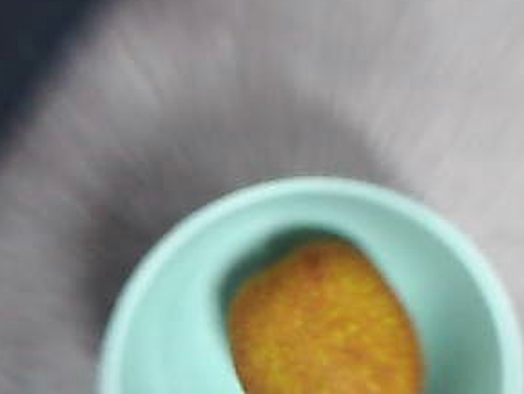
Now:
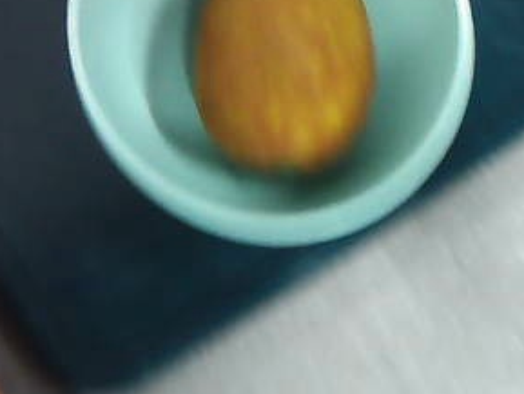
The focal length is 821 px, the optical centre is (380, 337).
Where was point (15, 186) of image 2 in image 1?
out of view
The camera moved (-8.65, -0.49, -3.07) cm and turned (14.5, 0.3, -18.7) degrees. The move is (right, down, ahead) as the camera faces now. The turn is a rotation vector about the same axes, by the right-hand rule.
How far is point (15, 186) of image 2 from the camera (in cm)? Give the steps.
Same point in image 1: out of view, so can't triangulate
Depth by eye ≈ 29.2 cm
